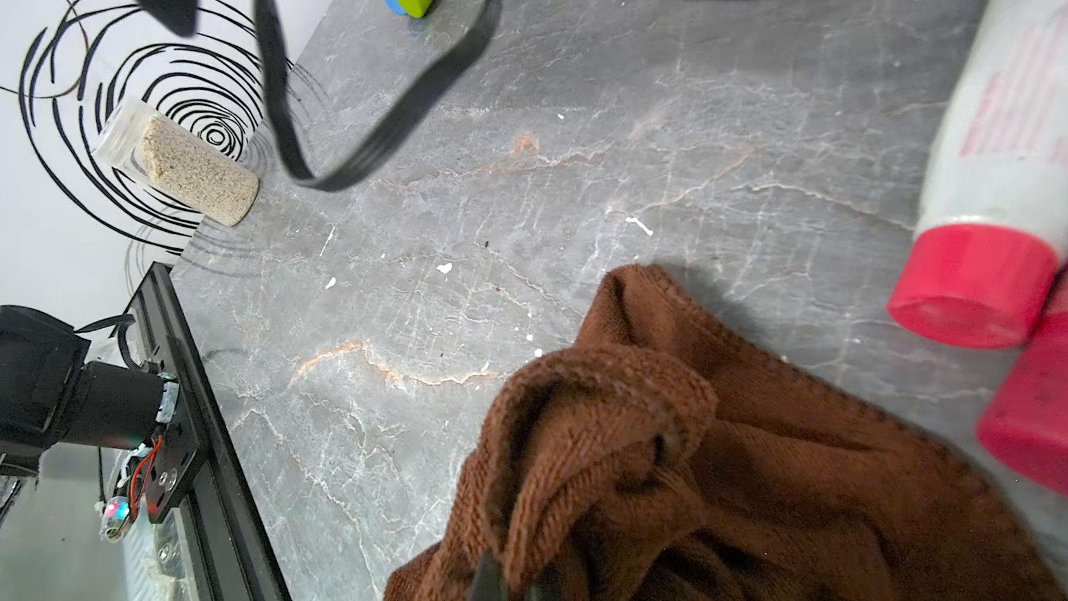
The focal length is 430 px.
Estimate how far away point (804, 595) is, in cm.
11.4
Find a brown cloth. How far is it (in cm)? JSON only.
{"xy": [782, 550], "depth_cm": 11.8}
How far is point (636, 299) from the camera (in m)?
0.167
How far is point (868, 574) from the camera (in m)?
0.108
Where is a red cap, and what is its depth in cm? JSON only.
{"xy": [972, 289], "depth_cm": 10.1}
